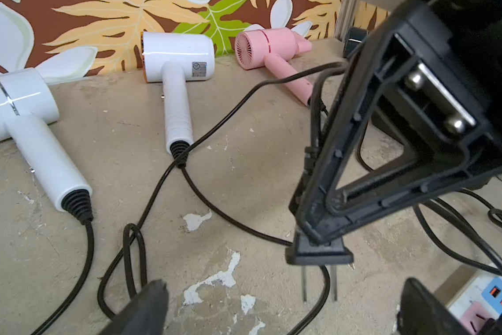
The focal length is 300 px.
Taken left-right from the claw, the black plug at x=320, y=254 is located 0.014 meters right.
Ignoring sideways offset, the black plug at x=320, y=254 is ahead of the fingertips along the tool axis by 0.025 meters.
